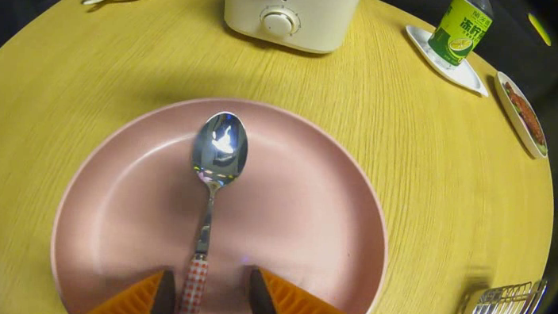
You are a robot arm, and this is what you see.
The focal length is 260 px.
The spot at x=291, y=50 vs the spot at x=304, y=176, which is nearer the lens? It's the spot at x=304, y=176.
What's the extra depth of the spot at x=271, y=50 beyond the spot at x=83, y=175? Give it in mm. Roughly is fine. 126 mm, approximately.
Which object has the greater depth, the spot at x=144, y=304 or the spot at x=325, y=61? I think the spot at x=325, y=61.
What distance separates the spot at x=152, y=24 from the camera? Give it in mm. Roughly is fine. Around 247 mm.
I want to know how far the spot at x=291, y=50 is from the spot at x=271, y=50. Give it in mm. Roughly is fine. Just about 22 mm.
